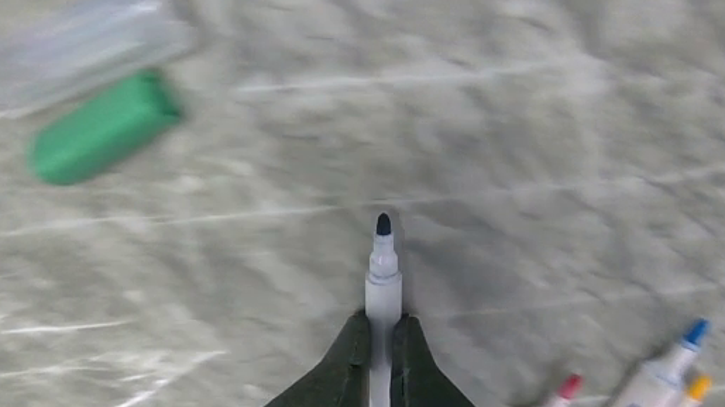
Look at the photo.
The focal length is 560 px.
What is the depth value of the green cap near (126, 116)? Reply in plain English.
By my estimate, the green cap near (126, 116) is 108 mm from the camera.
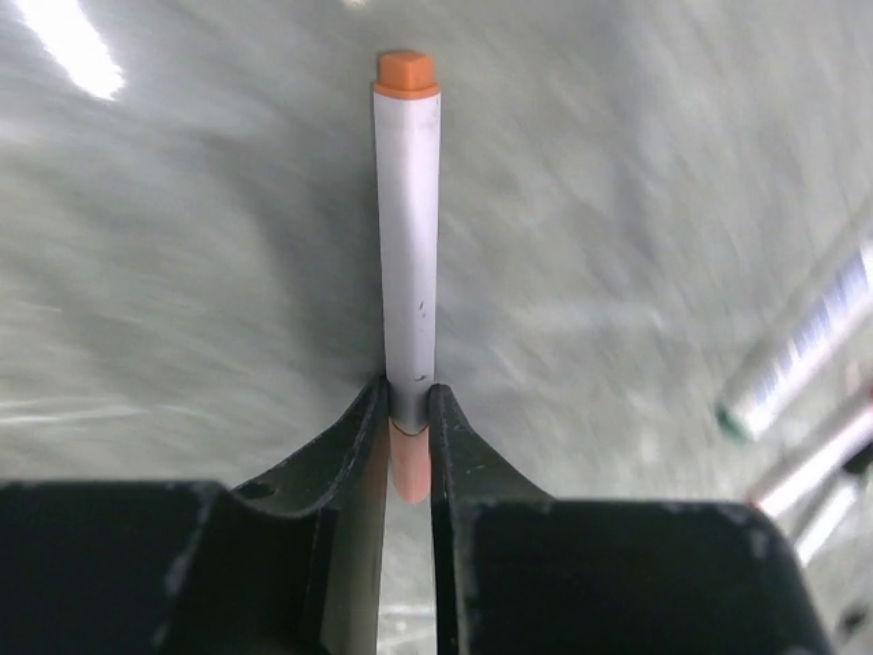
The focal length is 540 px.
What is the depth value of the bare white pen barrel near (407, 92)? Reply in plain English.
By my estimate, the bare white pen barrel near (407, 92) is 99 mm from the camera.
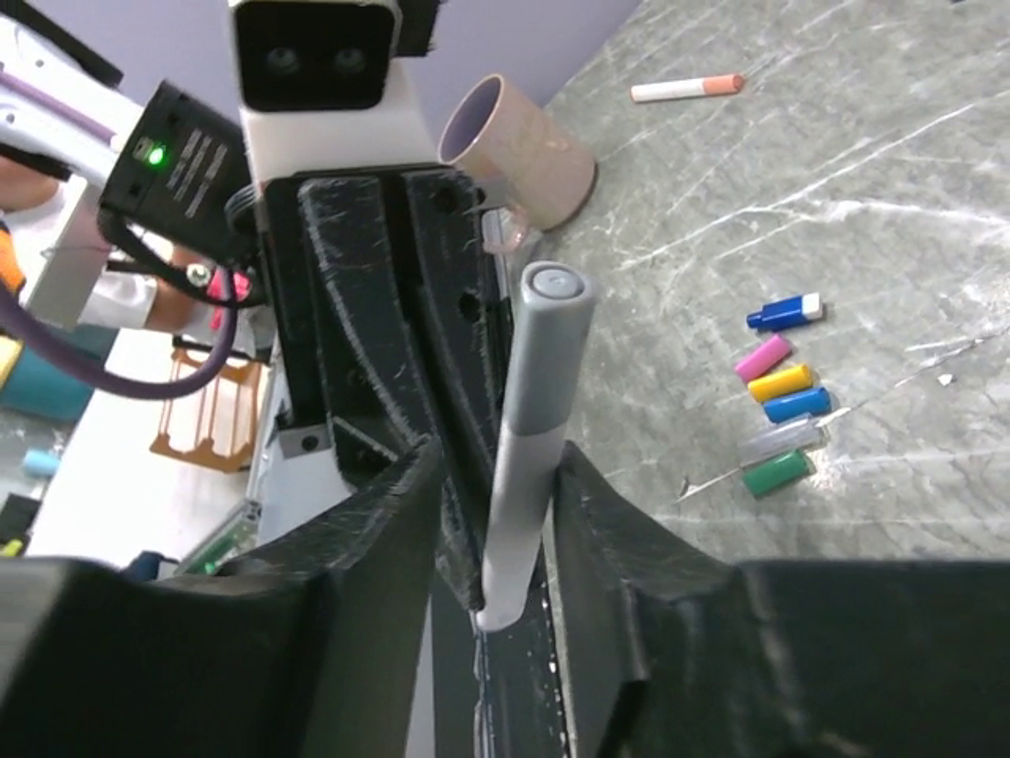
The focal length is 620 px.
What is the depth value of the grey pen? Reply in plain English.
By my estimate, the grey pen is 100 mm from the camera.
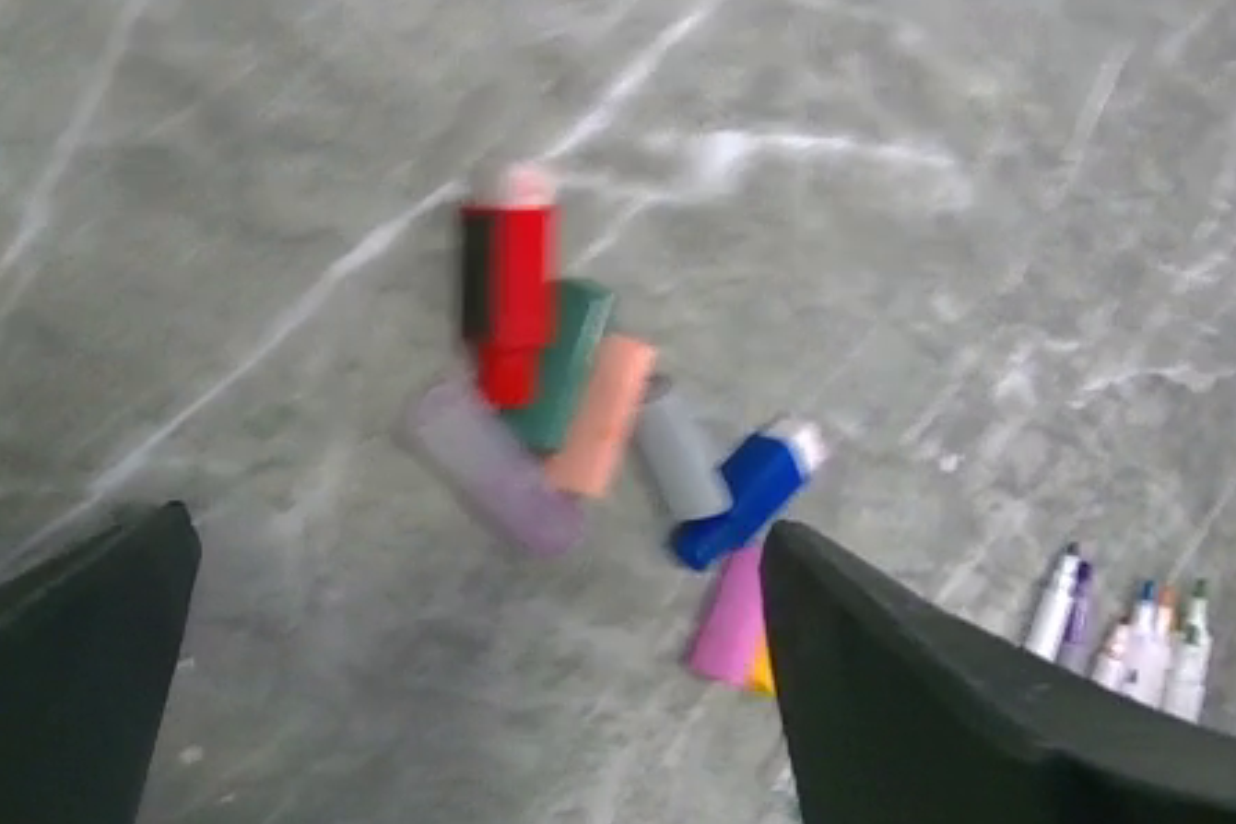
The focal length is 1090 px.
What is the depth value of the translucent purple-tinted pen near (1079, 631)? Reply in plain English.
By my estimate, the translucent purple-tinted pen near (1079, 631) is 352 mm from the camera.
